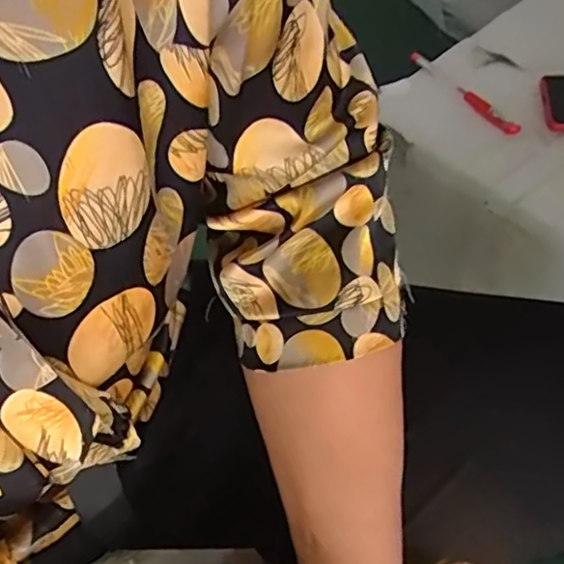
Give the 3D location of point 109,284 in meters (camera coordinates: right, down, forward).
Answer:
(-0.064, 0.001, 0.230)

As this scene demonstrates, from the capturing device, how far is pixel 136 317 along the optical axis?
0.252 metres

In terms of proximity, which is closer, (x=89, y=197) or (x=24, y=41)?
(x=24, y=41)

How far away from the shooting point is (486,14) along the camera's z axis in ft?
3.889

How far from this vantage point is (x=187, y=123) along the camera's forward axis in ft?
0.779

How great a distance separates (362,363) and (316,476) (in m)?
0.061

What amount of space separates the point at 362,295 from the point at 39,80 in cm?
18.4

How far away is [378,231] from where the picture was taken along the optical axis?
333 mm

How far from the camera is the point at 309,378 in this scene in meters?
0.318

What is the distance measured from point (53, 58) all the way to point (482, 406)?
0.337 metres

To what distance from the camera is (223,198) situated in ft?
1.036

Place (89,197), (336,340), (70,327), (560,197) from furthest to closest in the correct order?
(560,197), (336,340), (70,327), (89,197)

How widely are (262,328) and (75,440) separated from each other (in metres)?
0.124

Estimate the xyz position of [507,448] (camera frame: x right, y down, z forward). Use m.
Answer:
(0.146, 0.108, 0.400)

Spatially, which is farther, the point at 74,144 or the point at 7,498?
the point at 7,498

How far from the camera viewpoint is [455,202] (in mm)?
590

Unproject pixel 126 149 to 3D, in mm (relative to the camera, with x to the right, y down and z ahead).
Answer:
(-52, -44, 211)

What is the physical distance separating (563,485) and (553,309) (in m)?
0.106

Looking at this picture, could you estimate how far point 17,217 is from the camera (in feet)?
0.649

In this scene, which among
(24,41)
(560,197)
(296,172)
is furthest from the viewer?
(560,197)

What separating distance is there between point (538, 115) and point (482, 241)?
6.13 inches

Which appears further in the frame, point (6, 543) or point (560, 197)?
point (560, 197)

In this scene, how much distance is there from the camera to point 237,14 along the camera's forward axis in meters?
0.218
